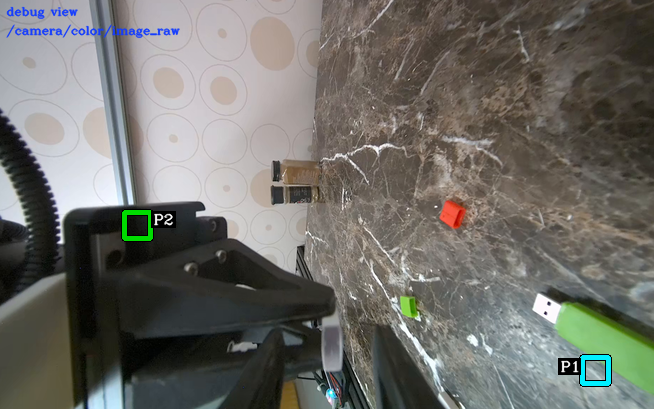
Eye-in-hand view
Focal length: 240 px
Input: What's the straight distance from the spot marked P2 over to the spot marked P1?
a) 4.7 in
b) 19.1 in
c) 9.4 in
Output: c)
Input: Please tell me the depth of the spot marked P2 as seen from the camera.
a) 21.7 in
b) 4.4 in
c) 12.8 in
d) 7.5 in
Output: b)
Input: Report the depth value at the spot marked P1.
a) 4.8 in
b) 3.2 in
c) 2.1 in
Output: a)
